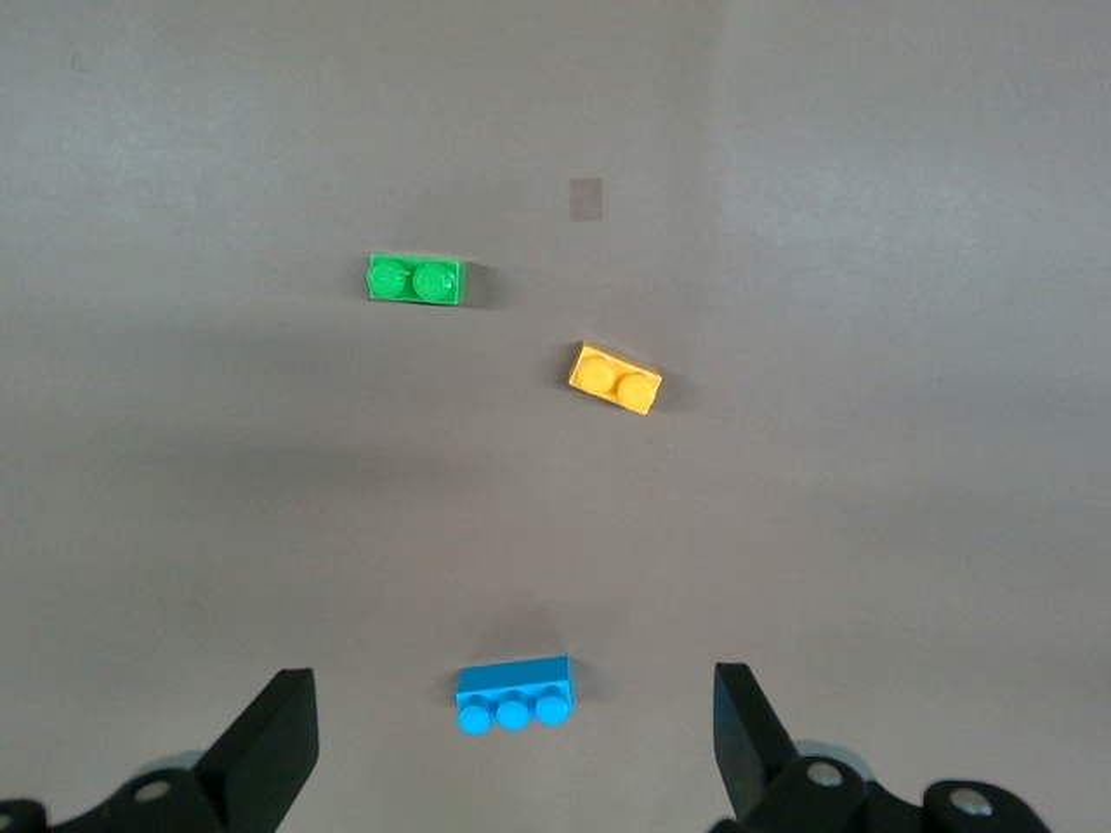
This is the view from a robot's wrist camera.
The green two-stud brick at column 414, row 278: how wide? No need to be exact.
3 cm
How wide is the block at column 507, row 695 from the gripper's point of view? No need to be exact.
6 cm
Find the distance between the green two-stud brick at column 414, row 278 and the camera. No need to be exact.
46 cm
What's the real length of the green two-stud brick at column 414, row 278, longest dimension? No need to be exact.
7 cm
